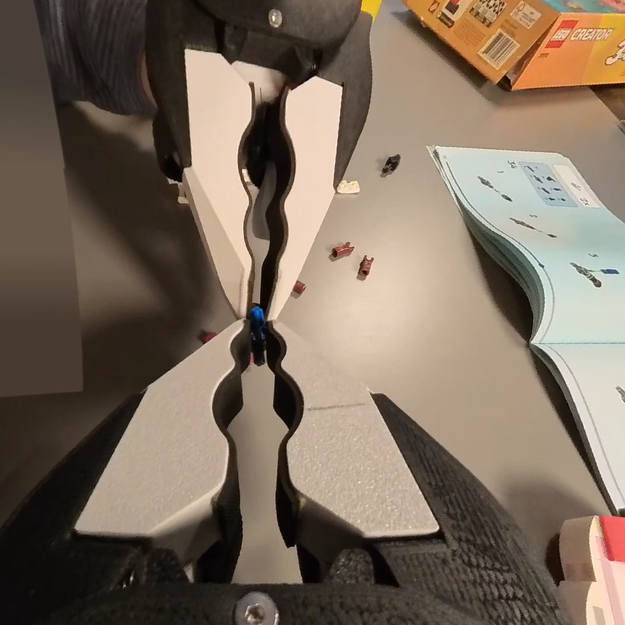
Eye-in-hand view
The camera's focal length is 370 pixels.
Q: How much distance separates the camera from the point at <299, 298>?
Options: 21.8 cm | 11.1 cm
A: 21.8 cm
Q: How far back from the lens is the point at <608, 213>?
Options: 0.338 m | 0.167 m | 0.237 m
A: 0.338 m
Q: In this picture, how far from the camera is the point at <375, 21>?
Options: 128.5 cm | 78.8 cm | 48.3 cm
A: 48.3 cm
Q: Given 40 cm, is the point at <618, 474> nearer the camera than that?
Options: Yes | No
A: Yes
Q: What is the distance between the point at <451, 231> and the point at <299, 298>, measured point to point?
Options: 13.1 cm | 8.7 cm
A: 13.1 cm
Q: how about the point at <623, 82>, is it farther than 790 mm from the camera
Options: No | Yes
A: No
